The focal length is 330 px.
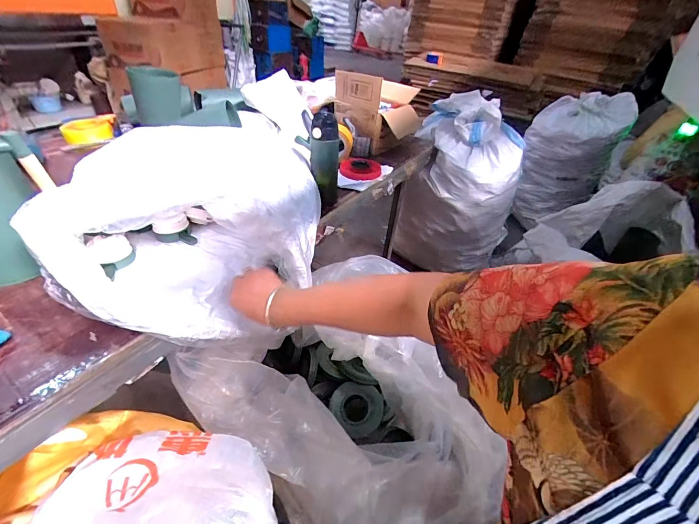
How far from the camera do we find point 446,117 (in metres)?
1.273

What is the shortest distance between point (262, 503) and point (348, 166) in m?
0.868

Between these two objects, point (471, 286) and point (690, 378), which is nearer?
point (690, 378)

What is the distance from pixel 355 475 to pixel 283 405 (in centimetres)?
17.4

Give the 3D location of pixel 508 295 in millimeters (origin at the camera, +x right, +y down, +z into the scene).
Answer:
(125, 26, 261)

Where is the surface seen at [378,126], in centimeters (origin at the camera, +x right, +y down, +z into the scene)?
(9.4, -45.0, 109.8)

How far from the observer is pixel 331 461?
0.511 meters

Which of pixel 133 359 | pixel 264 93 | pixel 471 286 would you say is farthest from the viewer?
pixel 264 93

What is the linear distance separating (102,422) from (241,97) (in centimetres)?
109.0

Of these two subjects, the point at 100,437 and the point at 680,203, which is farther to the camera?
the point at 680,203

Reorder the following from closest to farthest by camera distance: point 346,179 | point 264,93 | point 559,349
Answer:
1. point 559,349
2. point 346,179
3. point 264,93

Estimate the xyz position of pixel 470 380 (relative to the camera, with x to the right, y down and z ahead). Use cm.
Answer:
(11.4, 11.2, 31.4)

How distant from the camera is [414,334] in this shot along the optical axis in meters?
0.419

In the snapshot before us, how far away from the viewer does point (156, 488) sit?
0.408 metres

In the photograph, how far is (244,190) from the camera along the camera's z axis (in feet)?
3.016

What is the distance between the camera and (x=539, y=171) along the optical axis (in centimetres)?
184.1

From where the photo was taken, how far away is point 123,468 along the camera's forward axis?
0.397m

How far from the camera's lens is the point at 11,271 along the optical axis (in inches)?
22.36

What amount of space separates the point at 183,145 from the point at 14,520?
78.0 cm

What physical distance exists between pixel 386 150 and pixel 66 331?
1.056m

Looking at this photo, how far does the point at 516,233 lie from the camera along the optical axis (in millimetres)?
1949

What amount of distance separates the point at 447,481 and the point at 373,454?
14.0 centimetres
